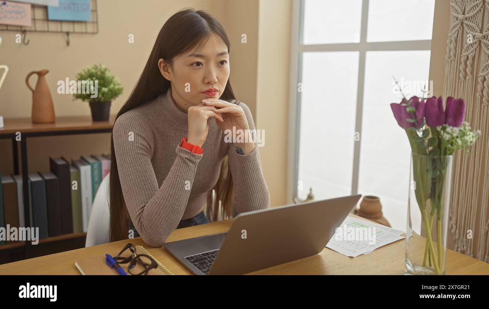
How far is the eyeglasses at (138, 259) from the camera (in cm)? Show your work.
Edges: (124, 245), (157, 268)
True span: about 8.7 cm
Apparent span = sqrt((157 - 124)^2 + (268 - 245)^2) = 40 px
Focal length: about 420 px
Distance from the camera = focal length * true span / apparent span = 420 * 8.7 / 40 = 91.3 cm
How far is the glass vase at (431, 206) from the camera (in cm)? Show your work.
Edges: (432, 156), (423, 274)
True span: about 23.8 cm
Apparent span = sqrt((432 - 423)^2 + (274 - 156)^2) = 118 px
Distance from the camera = focal length * true span / apparent span = 420 * 23.8 / 118 = 84.7 cm
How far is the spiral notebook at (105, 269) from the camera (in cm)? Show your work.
Edges: (74, 264), (163, 265)
True span: about 19.4 cm
Apparent span = sqrt((163 - 74)^2 + (265 - 264)^2) = 89 px
Distance from the camera = focal length * true span / apparent span = 420 * 19.4 / 89 = 91.6 cm
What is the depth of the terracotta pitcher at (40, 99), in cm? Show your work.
Edges: (36, 70), (43, 124)
True span: about 26.3 cm
Apparent span = sqrt((43 - 36)^2 + (124 - 70)^2) = 54 px
Distance from the camera = focal length * true span / apparent span = 420 * 26.3 / 54 = 204.6 cm
